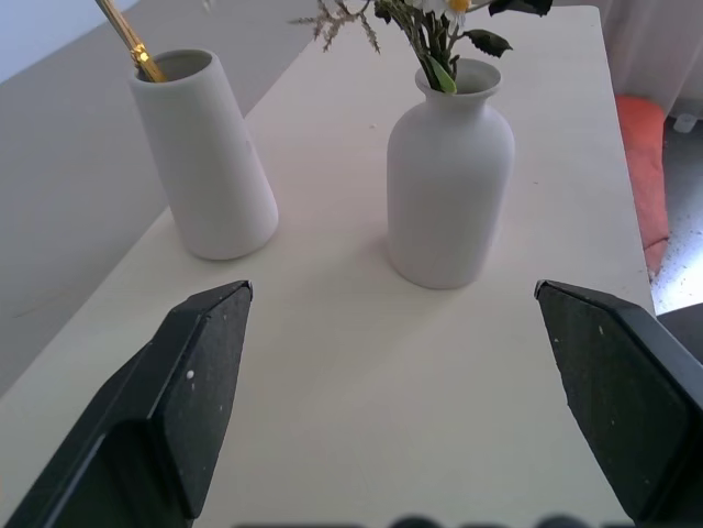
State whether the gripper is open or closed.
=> The gripper is open.
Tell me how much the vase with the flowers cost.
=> Can't tell from the photo.
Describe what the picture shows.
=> Two white vases stand on a pale tabletop, one holding flowers and leaves and the other holding something gold-coloured, with black gripper fingers in the foreground.
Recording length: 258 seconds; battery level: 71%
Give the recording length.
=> 258 seconds
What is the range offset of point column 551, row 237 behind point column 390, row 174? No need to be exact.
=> 7 cm
